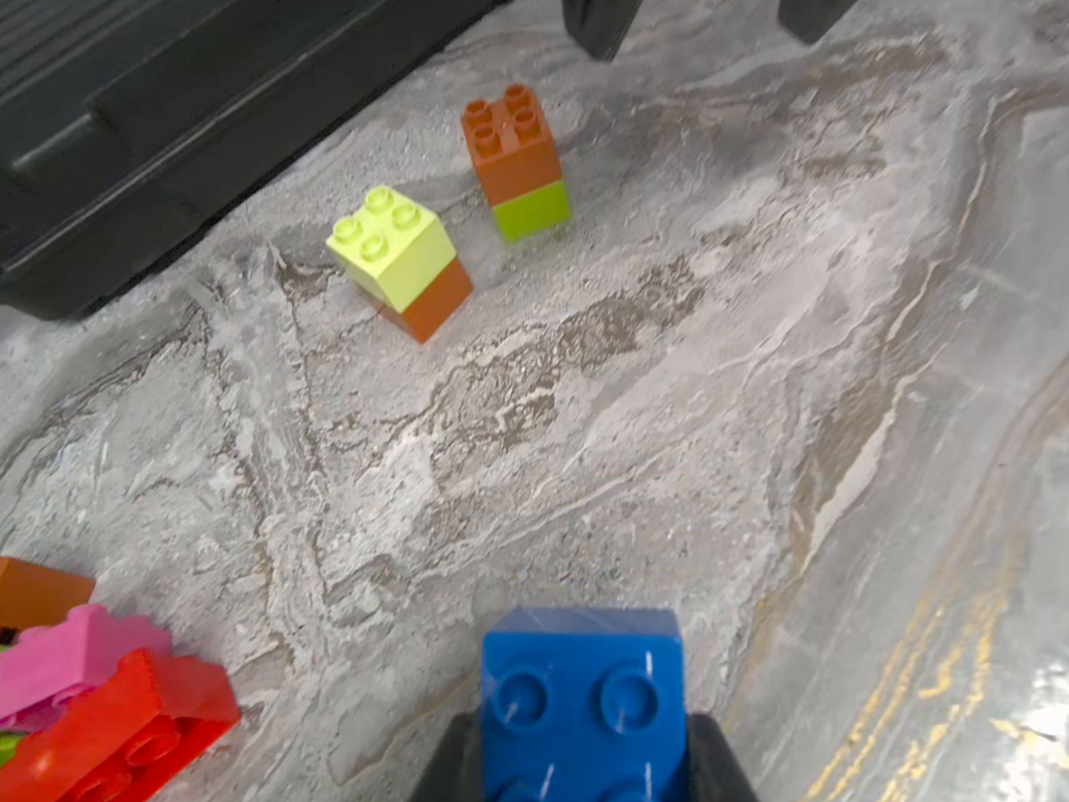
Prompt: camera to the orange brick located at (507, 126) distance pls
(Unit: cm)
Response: approx. 22 cm

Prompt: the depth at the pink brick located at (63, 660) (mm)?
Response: approx. 161 mm

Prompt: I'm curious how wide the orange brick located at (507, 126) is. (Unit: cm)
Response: approx. 3 cm

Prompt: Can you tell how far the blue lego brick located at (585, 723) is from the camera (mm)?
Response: approx. 85 mm

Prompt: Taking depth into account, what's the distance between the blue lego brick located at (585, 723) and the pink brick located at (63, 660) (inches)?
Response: approx. 7 in

